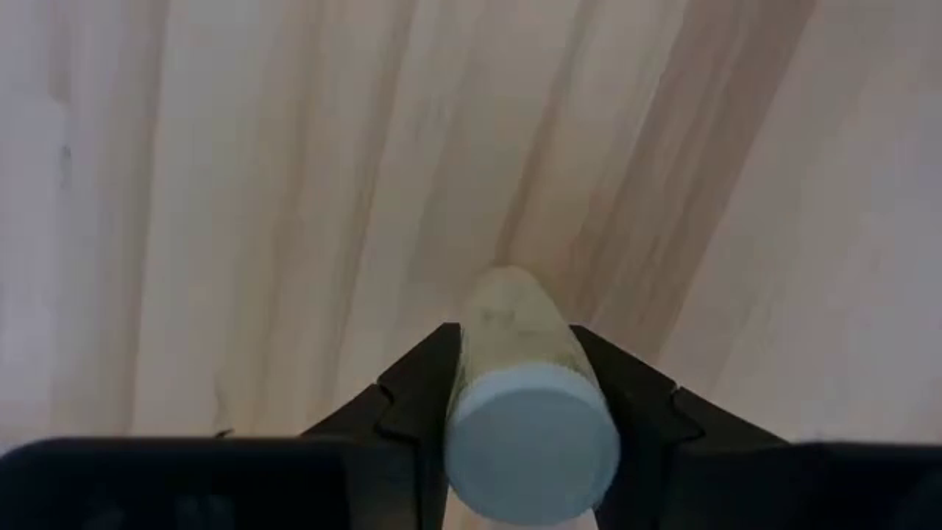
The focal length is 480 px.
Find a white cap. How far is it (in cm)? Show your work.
Position in the image: (532, 436)
Opposite edges: (446, 443), (618, 443)
Apparent size = 618 - 446 = 172 px
True size ~ 2.4 cm
Depth = focal length * true size / apparent size = 480 * 2.4 / 172 = 6.7 cm
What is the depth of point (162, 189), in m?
0.115
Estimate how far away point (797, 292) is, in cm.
12.2
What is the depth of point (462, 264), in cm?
12.0
